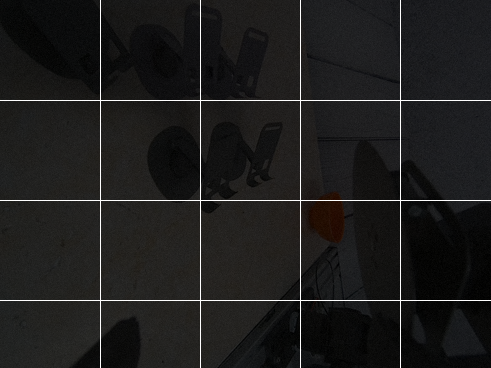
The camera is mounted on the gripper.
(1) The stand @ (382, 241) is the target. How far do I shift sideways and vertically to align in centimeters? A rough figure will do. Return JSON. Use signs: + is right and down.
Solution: {"right_cm": 5, "down_cm": -1}
